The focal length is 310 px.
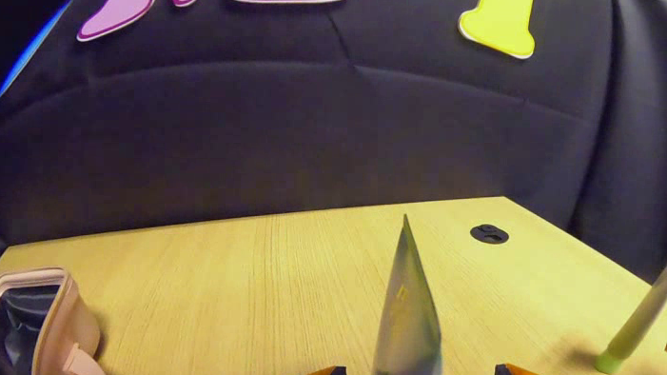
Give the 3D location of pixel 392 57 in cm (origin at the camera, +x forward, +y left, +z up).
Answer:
(35.6, -6.2, 19.1)

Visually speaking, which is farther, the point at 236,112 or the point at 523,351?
the point at 236,112

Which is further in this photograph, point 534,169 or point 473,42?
point 534,169

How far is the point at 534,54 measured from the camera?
370 millimetres

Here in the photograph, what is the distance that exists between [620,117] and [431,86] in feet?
1.439

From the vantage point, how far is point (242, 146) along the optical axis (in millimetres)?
365

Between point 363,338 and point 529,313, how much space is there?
0.171m

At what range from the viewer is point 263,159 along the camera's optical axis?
37.9 cm

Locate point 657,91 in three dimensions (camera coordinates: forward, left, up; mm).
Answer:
(320, -604, 272)

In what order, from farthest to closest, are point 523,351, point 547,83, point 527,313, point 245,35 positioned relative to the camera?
point 547,83, point 245,35, point 527,313, point 523,351

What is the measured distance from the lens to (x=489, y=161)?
0.440m

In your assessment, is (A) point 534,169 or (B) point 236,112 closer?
(B) point 236,112

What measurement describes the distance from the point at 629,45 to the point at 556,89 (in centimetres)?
28.5

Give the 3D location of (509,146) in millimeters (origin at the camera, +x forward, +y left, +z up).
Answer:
(432, -278, 86)

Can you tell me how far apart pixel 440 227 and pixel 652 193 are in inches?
18.70

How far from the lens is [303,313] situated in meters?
0.256

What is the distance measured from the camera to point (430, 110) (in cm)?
38.9

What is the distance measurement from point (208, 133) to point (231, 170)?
62mm

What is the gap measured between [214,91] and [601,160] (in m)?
0.709

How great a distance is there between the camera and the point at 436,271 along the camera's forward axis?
30.9cm

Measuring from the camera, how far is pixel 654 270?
0.339m

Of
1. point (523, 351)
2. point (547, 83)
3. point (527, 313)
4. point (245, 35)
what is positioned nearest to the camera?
point (523, 351)

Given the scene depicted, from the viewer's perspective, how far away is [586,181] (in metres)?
0.497
